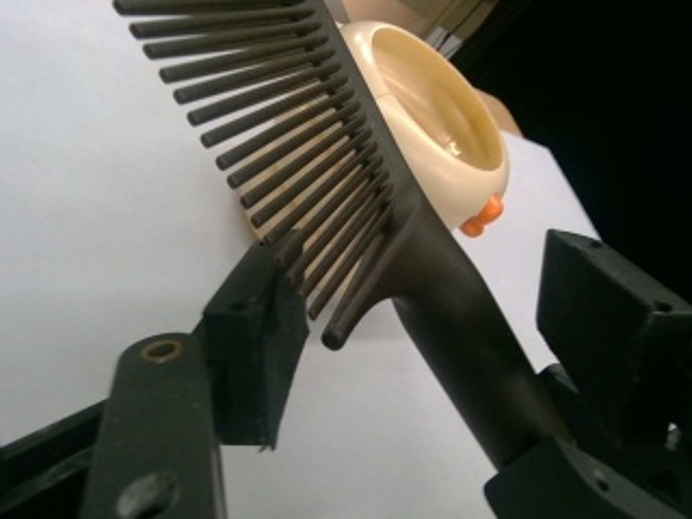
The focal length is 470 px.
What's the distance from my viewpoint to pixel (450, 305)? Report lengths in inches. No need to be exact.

4 inches from the camera.

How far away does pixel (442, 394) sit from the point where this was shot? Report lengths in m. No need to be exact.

The depth is 0.26 meters.

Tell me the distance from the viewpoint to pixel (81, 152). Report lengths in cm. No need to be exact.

I'd estimate 20 centimeters.

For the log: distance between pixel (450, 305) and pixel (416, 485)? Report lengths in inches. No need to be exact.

I get 6 inches.

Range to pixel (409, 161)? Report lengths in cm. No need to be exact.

17 centimeters or so.

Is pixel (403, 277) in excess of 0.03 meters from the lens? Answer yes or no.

yes

